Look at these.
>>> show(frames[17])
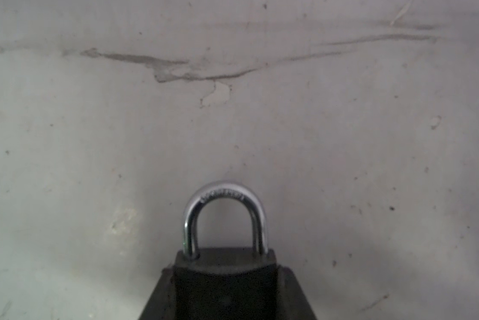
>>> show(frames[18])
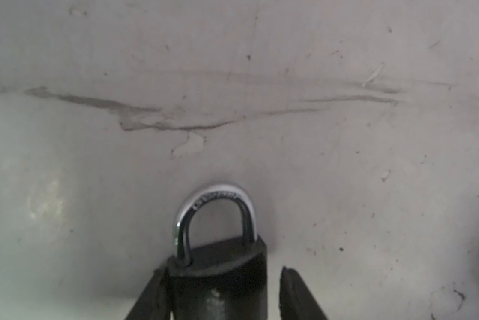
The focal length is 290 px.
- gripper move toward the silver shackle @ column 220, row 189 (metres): left 0.002, up 0.028, forward 0.014
